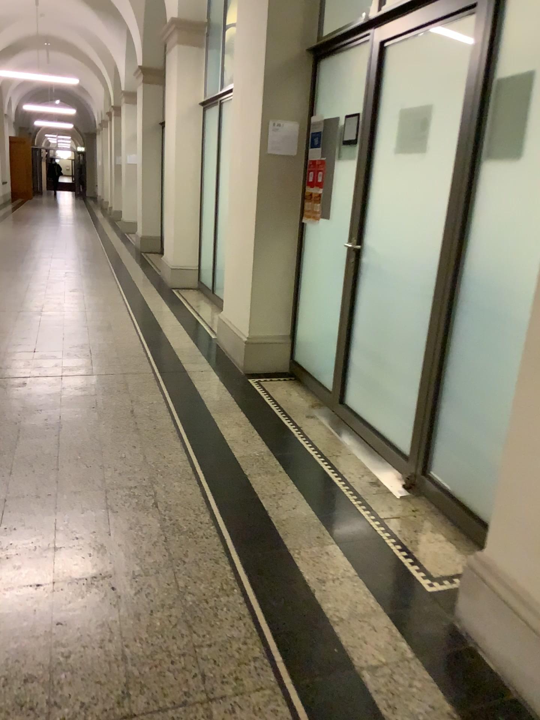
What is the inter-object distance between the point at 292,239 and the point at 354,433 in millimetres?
1523

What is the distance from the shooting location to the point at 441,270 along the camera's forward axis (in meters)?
2.54

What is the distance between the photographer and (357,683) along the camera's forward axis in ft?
5.48

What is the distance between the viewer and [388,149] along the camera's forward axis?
3.12m

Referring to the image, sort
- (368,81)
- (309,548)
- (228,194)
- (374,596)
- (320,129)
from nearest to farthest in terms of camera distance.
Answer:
(374,596), (309,548), (368,81), (320,129), (228,194)

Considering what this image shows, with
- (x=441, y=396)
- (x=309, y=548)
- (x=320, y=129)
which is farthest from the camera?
(x=320, y=129)

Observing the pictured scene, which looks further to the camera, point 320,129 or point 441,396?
point 320,129

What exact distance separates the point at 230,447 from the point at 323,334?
1.35m

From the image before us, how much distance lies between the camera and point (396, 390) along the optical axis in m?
3.04

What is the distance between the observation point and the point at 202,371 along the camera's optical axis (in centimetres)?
426

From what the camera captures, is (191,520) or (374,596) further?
(191,520)

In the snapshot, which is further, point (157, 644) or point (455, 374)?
point (455, 374)

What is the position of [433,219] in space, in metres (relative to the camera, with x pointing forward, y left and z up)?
(2.66, -0.73, 0.59)

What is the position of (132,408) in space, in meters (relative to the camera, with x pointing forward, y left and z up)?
(3.51, 0.80, -0.33)

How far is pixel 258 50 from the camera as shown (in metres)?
4.11

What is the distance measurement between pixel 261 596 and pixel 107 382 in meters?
2.25

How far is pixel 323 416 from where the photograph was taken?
11.8 ft

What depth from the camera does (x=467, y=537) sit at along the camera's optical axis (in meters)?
2.40

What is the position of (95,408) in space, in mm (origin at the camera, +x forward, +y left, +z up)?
(3469, 1008, -324)

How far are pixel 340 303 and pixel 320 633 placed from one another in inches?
80.8

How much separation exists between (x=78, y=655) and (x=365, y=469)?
1.64 meters

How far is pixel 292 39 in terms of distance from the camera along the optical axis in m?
3.79

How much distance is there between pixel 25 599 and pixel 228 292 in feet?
10.4
